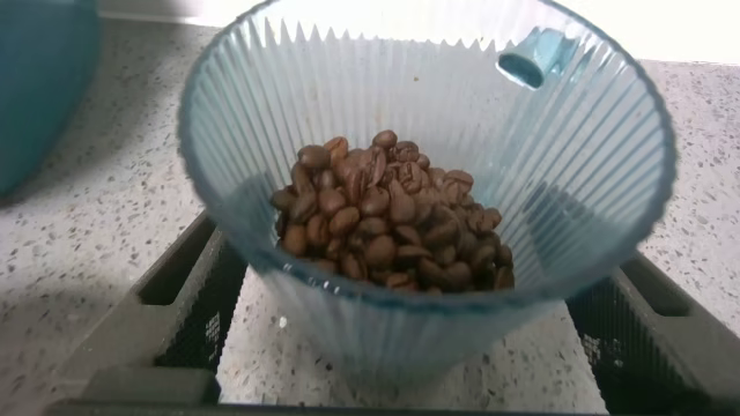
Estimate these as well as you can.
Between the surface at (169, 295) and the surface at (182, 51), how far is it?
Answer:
~8.8 in.
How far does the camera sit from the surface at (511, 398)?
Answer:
~5.3 in.
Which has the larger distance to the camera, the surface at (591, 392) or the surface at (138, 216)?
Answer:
The surface at (138, 216).
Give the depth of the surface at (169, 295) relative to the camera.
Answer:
~3.2 in.
